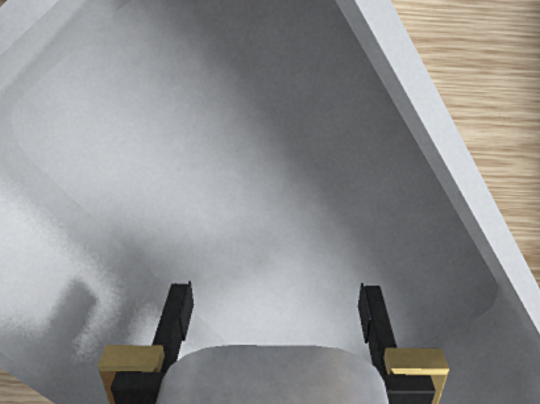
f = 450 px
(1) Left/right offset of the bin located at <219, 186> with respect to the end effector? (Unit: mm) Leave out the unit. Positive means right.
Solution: -26
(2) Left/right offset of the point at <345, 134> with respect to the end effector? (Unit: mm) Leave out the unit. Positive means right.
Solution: 29
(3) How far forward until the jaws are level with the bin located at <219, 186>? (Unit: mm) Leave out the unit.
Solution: 54
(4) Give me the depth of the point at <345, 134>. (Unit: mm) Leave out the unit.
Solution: 188
